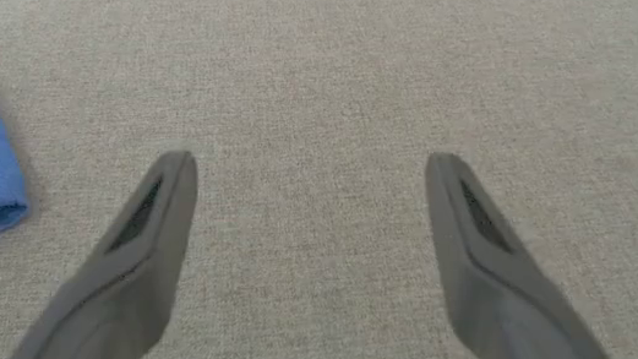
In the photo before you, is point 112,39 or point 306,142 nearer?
point 306,142

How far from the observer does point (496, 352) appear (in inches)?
3.22

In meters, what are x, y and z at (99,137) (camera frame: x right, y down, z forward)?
(-0.097, -0.018, 0.265)

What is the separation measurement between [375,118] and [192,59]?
100 mm

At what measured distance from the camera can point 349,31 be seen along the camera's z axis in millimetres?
325

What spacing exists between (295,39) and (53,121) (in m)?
0.13

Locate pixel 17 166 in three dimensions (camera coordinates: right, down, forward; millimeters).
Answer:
(-127, -6, 253)

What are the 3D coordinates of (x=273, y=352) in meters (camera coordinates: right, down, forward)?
(-0.015, 0.056, 0.207)

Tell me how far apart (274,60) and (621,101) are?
174 mm

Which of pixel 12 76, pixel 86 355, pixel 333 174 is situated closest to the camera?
pixel 86 355

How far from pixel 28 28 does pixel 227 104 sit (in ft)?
0.44

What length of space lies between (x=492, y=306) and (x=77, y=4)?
334 mm

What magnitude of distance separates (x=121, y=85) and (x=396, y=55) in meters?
0.14

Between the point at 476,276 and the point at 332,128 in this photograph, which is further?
the point at 332,128

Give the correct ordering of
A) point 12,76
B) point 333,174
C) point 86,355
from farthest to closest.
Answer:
point 12,76 → point 333,174 → point 86,355

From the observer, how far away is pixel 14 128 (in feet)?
0.88

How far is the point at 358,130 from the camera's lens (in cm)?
27.3

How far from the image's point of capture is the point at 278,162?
0.847 feet

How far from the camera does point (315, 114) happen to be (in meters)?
0.28

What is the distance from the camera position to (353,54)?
0.31m

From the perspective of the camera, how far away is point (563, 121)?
0.931 ft

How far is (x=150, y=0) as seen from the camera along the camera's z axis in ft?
1.15
